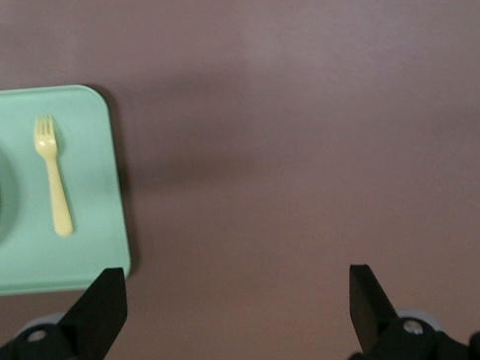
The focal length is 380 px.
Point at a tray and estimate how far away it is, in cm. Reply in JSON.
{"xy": [23, 258], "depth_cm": 50.1}
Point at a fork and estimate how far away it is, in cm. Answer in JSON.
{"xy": [45, 141], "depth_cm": 47.0}
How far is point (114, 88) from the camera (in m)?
0.465
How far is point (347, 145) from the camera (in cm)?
47.8
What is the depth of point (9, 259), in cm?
50.1
